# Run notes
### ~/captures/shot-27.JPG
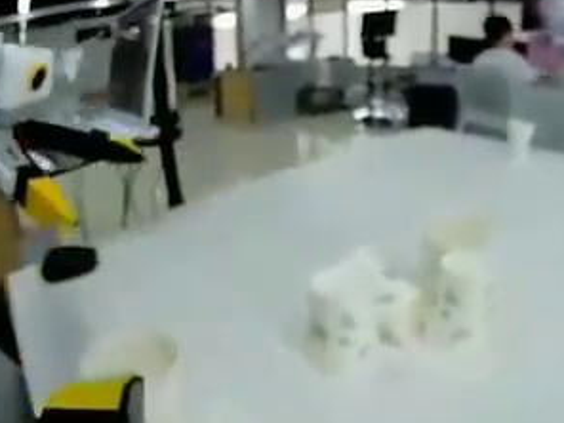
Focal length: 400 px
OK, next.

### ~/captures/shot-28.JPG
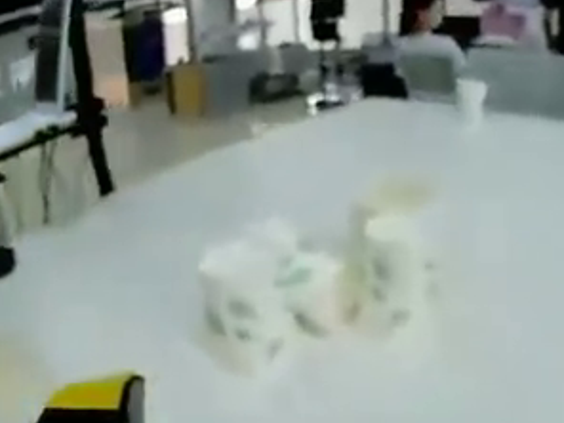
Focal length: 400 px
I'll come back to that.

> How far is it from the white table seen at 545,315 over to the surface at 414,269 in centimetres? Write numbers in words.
thirteen centimetres
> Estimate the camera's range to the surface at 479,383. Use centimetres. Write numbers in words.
twenty-four centimetres
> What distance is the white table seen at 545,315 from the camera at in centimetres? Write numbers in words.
twenty-eight centimetres
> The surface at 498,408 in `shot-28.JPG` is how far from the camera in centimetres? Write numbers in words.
twenty-two centimetres
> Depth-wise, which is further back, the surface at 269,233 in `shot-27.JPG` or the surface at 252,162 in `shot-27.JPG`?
the surface at 252,162 in `shot-27.JPG`
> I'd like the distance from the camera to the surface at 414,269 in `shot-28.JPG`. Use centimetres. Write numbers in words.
twenty-eight centimetres
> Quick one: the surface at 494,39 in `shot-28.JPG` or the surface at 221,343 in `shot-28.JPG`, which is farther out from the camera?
the surface at 494,39 in `shot-28.JPG`
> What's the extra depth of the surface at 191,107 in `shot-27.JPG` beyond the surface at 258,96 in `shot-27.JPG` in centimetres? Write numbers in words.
one hundred seventeen centimetres
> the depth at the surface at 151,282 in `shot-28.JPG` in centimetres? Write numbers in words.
forty-two centimetres
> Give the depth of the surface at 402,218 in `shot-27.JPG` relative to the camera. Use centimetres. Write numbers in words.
sixty-six centimetres
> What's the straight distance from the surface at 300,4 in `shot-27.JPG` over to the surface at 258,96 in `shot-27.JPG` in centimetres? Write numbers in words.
two hundred one centimetres
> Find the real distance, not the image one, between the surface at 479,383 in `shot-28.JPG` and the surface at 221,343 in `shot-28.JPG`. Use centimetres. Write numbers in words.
nineteen centimetres
